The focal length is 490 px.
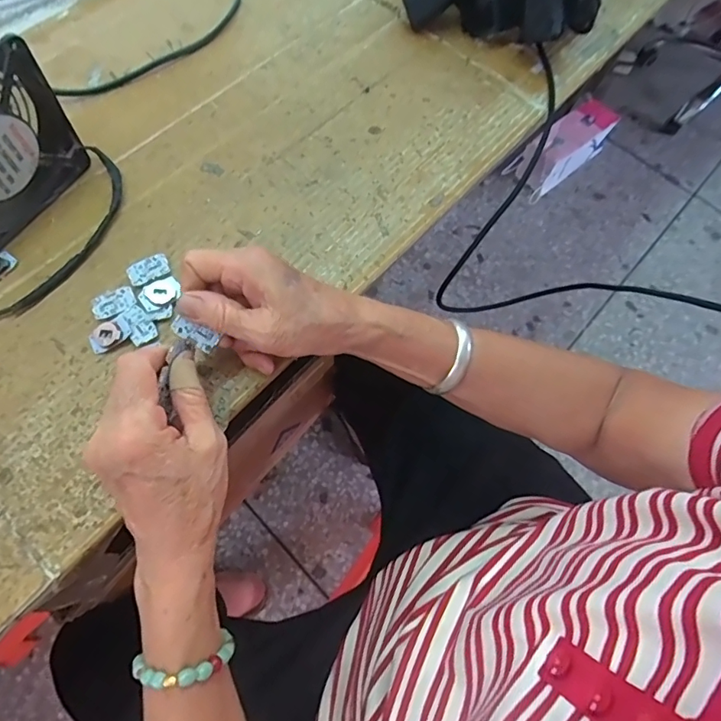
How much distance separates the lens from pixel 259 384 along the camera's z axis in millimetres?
336

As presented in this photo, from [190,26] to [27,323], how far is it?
32.3cm

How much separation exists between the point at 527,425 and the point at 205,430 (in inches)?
9.28

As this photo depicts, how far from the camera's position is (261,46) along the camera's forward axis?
1.430 ft

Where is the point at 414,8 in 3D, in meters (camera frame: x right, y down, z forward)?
(0.052, -0.340, 0.443)

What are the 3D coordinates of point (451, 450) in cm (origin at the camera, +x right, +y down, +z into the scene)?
(10.1, 9.9, 57.7)

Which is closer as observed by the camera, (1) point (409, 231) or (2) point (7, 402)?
(2) point (7, 402)

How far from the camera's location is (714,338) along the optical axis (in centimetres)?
131.1

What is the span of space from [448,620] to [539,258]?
3.839ft

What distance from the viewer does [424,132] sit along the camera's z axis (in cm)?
42.4

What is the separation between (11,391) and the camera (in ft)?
1.02

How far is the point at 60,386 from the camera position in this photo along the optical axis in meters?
0.32

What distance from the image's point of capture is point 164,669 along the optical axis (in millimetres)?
262

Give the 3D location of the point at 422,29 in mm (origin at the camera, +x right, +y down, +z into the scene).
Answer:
(62, -333, 463)

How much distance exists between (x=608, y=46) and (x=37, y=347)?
1.965ft

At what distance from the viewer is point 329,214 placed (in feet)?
1.27

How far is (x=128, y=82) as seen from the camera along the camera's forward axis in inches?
15.92

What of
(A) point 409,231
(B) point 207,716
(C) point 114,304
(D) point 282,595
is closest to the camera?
(B) point 207,716

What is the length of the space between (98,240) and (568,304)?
1.20 meters

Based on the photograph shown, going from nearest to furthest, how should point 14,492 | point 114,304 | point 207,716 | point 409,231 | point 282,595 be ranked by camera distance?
point 207,716
point 14,492
point 114,304
point 409,231
point 282,595

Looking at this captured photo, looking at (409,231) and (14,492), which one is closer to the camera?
(14,492)

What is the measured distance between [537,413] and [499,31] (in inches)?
14.88

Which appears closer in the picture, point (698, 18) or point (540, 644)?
point (540, 644)
